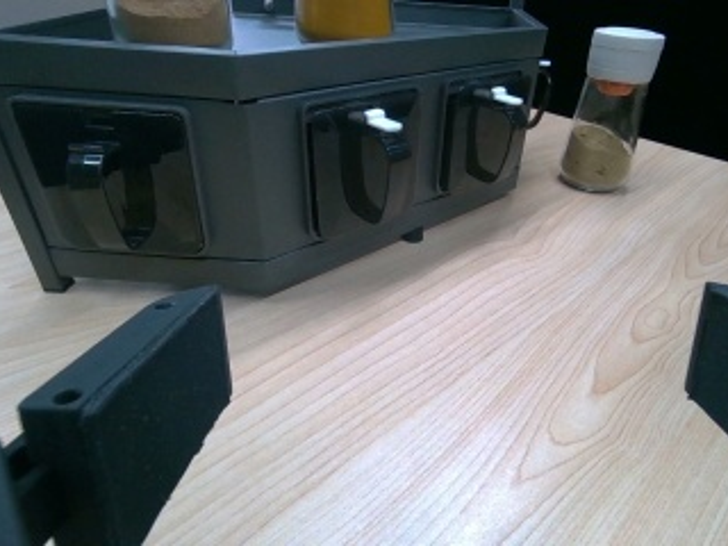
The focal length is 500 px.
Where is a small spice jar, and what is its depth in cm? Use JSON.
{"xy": [624, 48], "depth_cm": 46.9}
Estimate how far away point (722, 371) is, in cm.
8.9
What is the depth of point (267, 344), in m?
0.31
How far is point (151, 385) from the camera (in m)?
0.07
